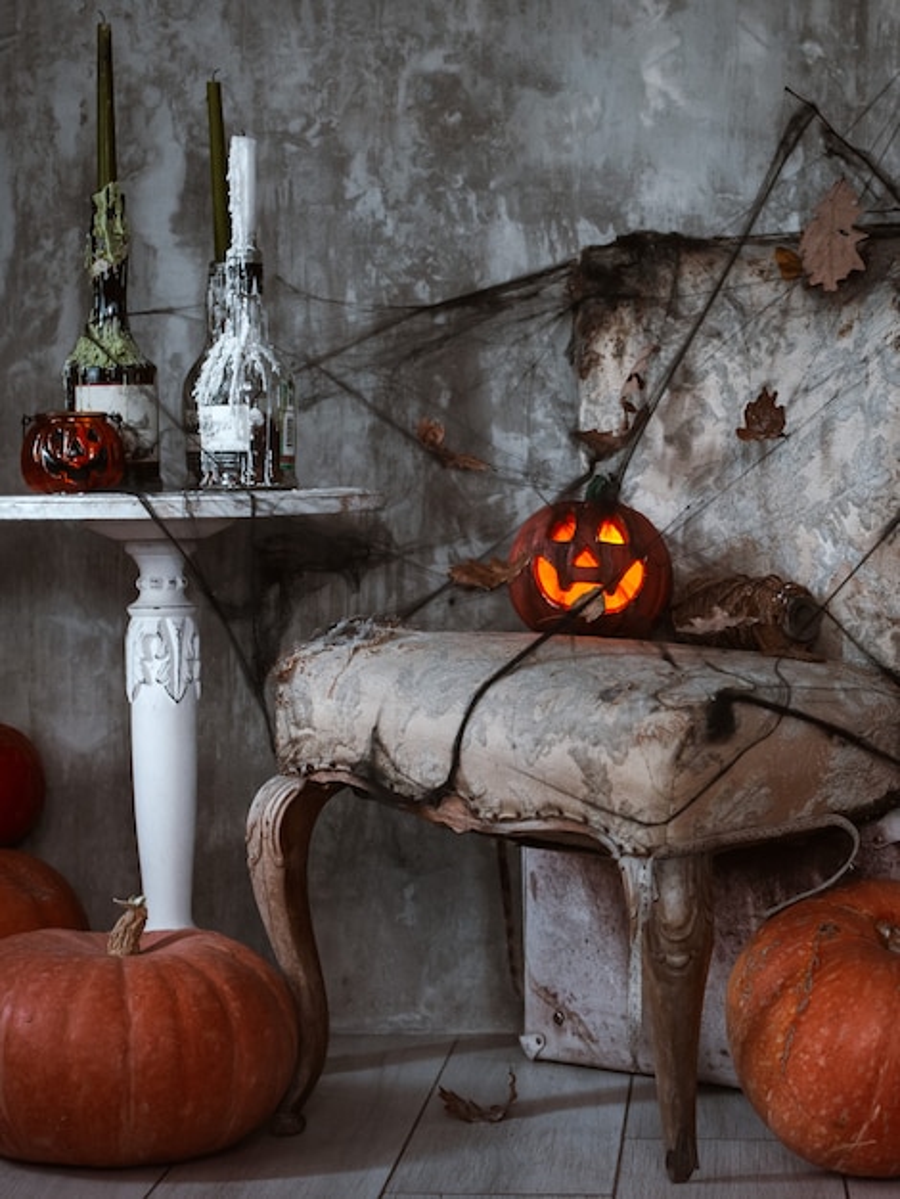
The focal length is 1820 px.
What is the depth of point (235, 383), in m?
2.572
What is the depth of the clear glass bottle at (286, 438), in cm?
259.6
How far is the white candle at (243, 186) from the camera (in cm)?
260.0
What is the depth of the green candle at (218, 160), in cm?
269.7
